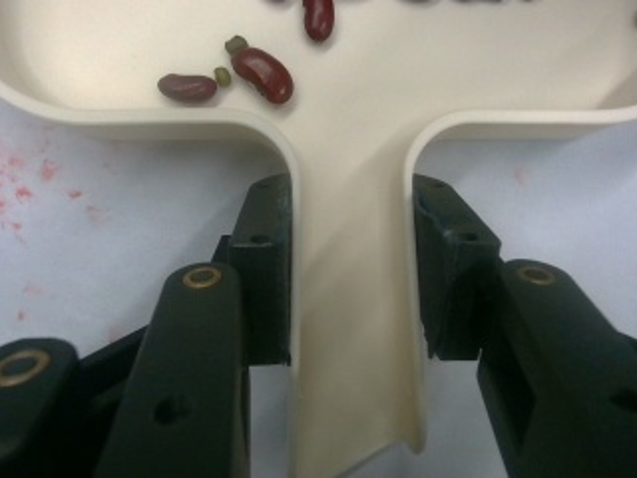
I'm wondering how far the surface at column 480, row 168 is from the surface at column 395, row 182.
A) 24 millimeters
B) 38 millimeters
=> A)
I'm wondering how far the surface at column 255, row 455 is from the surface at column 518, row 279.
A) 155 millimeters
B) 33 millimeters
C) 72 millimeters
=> C)
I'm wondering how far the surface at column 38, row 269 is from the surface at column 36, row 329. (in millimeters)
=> 15 millimeters
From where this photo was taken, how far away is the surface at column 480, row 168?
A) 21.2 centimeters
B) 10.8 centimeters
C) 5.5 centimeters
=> B)
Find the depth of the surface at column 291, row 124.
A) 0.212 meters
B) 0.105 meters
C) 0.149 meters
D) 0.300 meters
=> B)
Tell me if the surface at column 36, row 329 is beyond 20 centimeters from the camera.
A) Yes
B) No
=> B)
